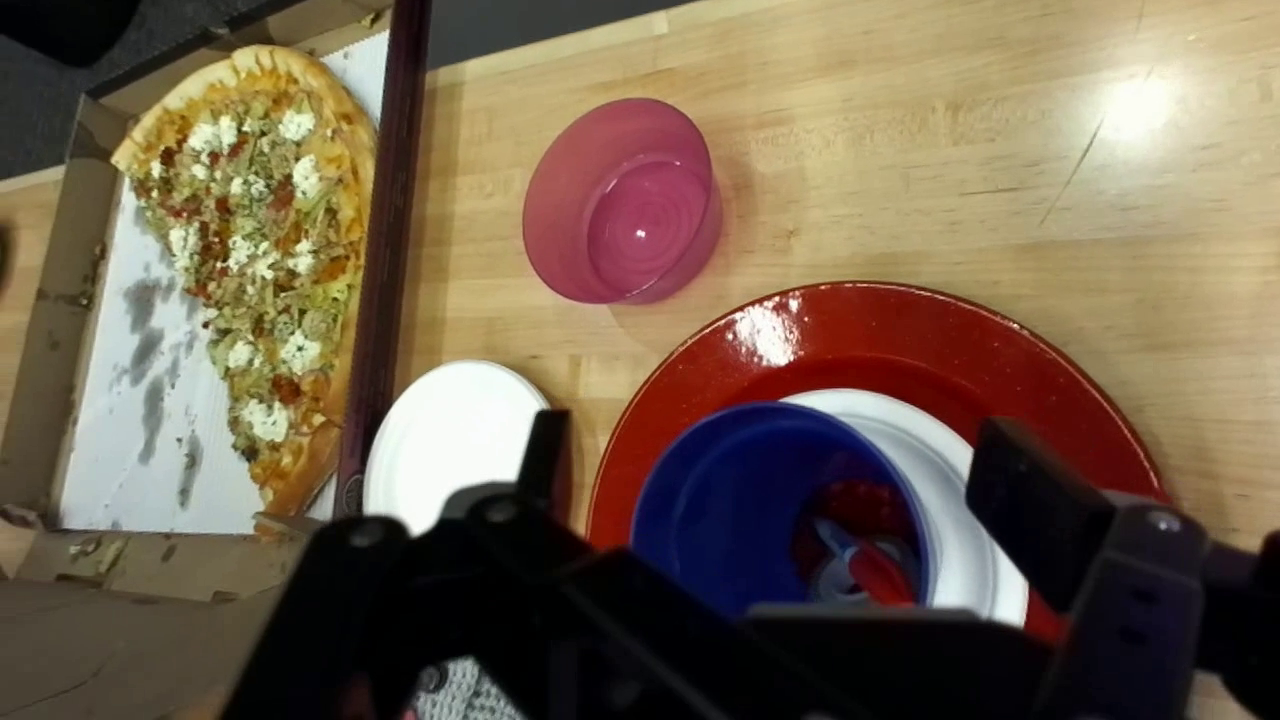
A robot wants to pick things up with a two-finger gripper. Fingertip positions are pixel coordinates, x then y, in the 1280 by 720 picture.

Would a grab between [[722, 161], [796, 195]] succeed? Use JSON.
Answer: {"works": false, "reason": "misses"}

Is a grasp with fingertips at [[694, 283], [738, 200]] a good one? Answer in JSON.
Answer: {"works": false, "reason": "finger_hits_object"}

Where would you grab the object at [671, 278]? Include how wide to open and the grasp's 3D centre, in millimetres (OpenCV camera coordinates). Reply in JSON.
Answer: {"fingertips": [[652, 326], [754, 200]], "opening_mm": 88, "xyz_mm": [34, -52, 403]}

